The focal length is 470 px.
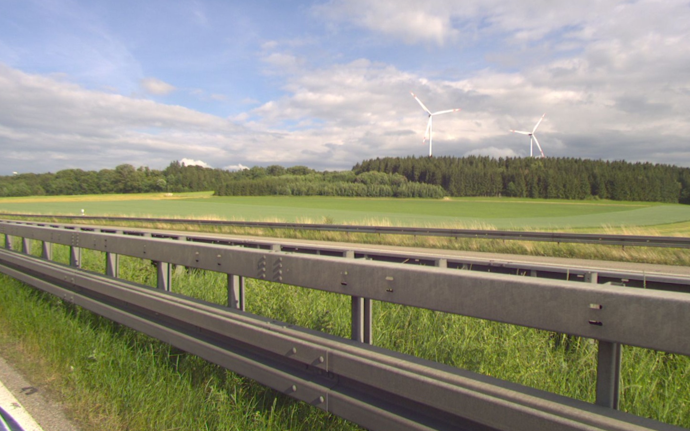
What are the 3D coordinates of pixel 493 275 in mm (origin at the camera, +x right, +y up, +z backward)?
(3508, -1365, -10961)

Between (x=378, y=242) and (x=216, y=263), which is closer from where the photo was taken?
(x=216, y=263)

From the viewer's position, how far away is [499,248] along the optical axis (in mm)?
16521

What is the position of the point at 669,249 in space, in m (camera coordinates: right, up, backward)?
(9.53, -0.99, -13.27)

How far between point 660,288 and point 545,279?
7.20 feet

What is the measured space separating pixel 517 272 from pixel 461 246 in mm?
6363

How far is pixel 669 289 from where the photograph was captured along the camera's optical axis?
8.71 m

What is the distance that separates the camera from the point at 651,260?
509 inches

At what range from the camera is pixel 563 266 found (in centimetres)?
1224

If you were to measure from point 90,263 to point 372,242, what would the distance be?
13916 millimetres

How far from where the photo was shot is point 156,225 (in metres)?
37.9

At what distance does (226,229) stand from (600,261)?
22672 mm

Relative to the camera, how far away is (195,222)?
32670 millimetres

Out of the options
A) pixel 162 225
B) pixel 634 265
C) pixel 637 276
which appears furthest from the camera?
pixel 162 225

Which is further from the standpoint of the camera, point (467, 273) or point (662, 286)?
point (467, 273)

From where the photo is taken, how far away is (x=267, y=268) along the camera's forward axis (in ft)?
42.5

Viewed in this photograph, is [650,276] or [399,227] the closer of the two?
[650,276]

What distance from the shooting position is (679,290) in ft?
27.5

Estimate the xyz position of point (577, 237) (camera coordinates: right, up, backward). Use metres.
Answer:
(7.49, -0.68, -14.74)

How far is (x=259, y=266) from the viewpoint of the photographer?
13341 mm

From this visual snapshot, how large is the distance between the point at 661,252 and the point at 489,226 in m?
6.03

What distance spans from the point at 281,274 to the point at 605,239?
9857 mm

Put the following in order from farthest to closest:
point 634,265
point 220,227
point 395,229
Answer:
point 220,227, point 395,229, point 634,265
